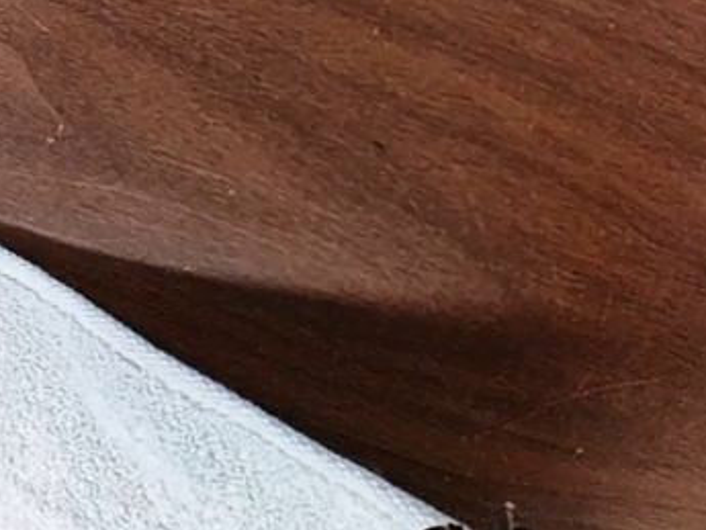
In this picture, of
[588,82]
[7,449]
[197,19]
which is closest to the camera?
[588,82]

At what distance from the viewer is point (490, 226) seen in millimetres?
120

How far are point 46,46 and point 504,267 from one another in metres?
0.111

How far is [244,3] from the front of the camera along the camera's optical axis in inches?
4.98

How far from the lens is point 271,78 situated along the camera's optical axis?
0.127 m

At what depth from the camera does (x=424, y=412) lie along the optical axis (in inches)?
5.13

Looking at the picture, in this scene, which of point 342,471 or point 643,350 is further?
point 342,471

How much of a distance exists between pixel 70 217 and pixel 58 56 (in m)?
0.036

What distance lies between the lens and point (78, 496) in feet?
0.522

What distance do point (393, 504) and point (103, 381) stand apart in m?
0.069

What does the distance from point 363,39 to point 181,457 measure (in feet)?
0.312

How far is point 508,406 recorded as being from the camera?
0.410 ft

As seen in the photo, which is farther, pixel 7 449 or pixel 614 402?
pixel 7 449

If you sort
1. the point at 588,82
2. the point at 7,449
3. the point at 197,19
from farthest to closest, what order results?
the point at 7,449 > the point at 197,19 > the point at 588,82

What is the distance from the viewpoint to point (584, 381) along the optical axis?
120 millimetres

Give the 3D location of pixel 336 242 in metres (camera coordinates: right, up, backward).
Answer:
(-0.003, 0.004, -0.129)

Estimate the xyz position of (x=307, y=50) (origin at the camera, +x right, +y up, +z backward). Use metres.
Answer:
(-0.009, 0.039, -0.124)

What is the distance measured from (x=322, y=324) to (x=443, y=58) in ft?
0.178

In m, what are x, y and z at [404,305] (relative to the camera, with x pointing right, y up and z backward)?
(0.009, -0.007, -0.127)

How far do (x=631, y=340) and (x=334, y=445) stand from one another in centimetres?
6.1

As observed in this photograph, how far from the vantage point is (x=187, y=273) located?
14.0 cm

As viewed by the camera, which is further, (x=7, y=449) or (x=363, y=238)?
(x=7, y=449)

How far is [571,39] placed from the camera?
0.109 meters
